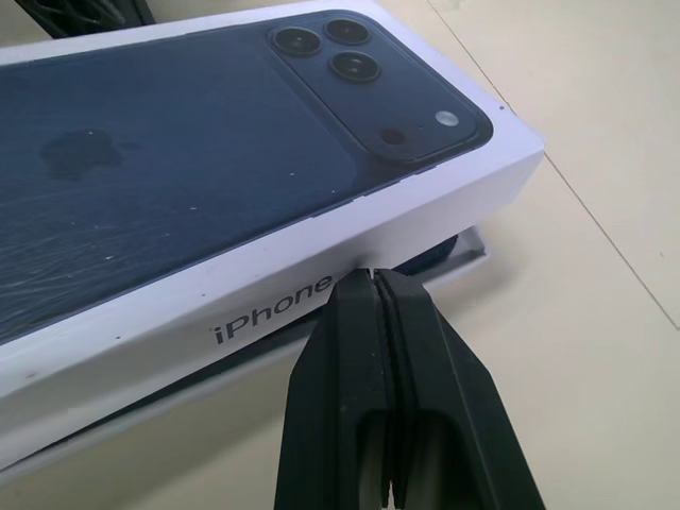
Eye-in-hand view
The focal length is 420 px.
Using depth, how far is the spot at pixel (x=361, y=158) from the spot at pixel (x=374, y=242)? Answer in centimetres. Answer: 2.2 centimeters
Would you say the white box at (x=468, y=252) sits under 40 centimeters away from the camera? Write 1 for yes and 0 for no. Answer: 1
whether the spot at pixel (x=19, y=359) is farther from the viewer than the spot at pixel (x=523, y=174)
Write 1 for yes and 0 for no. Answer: 0
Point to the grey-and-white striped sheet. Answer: I can't find the grey-and-white striped sheet in this picture.
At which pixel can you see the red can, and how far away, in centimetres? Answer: There isn't a red can in this view.
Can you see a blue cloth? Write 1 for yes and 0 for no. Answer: 0
